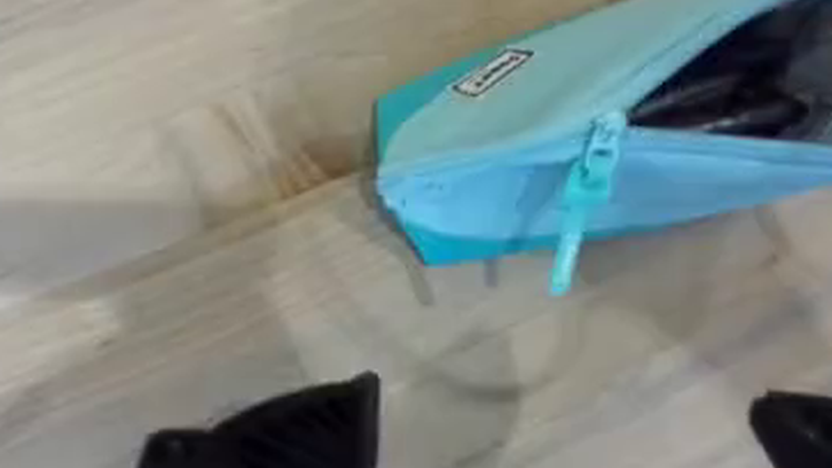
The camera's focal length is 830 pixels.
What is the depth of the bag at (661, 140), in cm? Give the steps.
Physical size ≈ 9.3 cm
Edges: (611, 5), (690, 218)
Size in the image = sqrt((690 - 611)^2 + (218 - 5)^2) = 227 px
Distance = focal length * physical size / size in the image = 830 * 9.3 / 227 = 34.0 cm
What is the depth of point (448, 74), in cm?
35.3
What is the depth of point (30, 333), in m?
0.317
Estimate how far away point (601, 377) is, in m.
0.406
